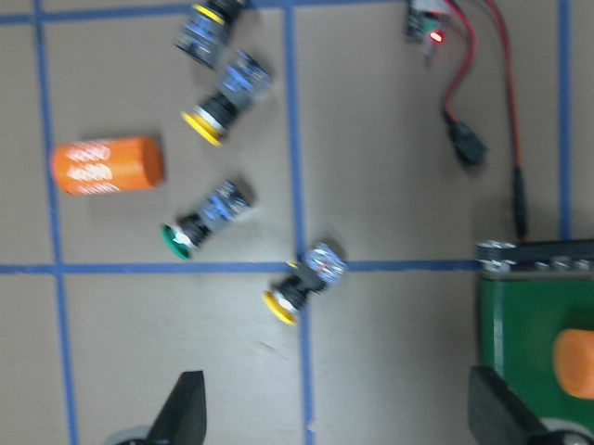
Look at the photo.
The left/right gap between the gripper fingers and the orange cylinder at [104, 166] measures 18.6 cm left.
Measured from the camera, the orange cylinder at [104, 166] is 38.0 cm away.
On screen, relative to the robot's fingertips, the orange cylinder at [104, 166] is higher.
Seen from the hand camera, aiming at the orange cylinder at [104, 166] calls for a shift up.
